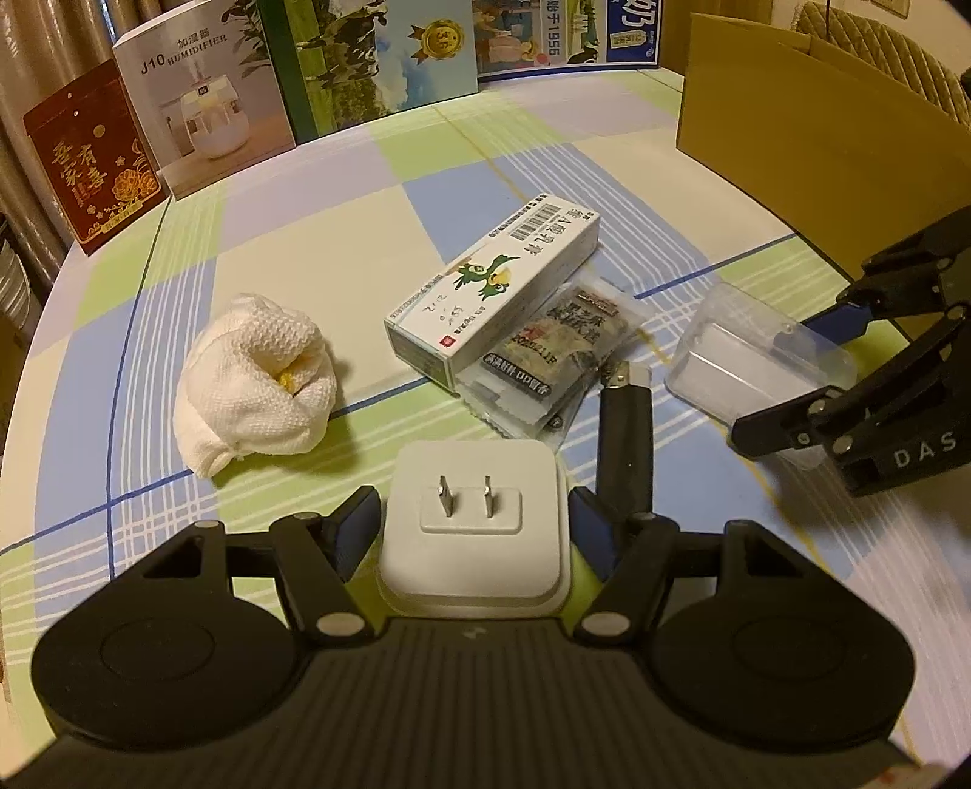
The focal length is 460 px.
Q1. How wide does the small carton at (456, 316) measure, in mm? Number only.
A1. 43

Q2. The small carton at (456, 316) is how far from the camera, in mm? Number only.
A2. 189

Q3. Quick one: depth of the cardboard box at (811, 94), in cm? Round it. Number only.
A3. 18

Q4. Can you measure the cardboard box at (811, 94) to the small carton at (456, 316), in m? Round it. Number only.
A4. 0.27

